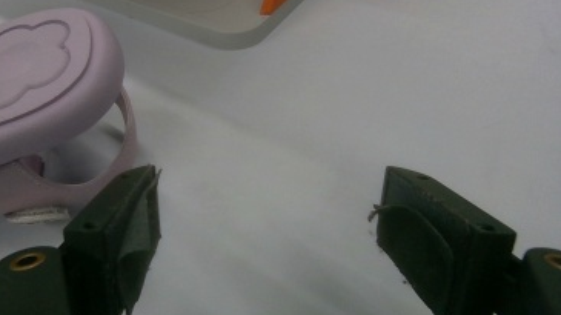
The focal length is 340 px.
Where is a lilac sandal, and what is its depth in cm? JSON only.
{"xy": [19, 86], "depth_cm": 10.3}
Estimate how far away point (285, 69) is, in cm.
20.1
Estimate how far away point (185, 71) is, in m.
0.204
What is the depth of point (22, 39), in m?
0.113
